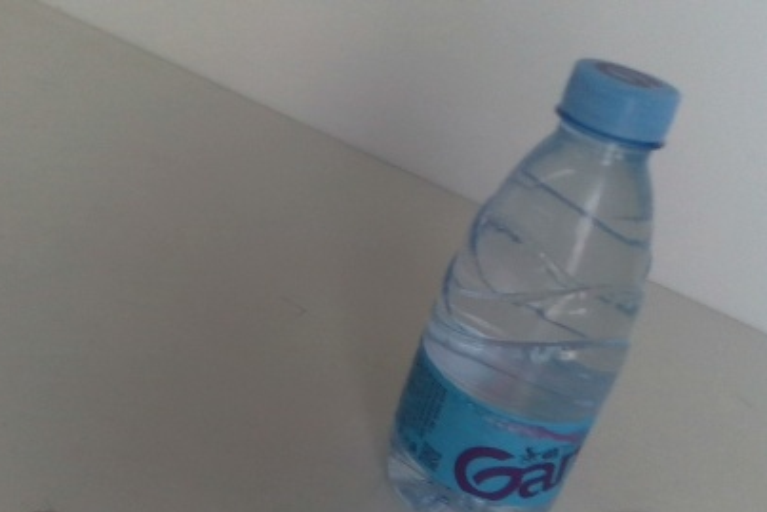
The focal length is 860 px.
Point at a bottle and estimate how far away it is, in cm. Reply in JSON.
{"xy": [535, 303], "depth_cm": 26.0}
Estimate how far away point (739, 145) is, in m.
0.473
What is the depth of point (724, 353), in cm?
49.3
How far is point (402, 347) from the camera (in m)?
0.421
